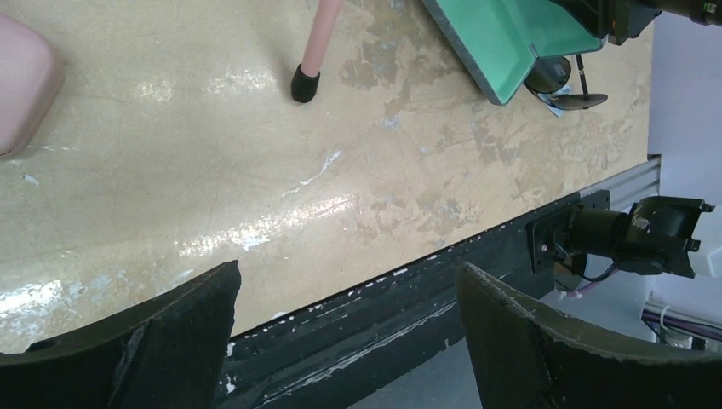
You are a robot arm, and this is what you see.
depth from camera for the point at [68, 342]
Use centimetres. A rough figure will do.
7 cm

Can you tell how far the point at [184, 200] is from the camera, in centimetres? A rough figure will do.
25 cm

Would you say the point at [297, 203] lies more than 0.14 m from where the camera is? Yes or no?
Yes

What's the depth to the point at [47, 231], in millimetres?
214 mm

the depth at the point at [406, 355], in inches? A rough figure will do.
15 in

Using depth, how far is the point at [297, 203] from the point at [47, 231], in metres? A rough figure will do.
0.16 m

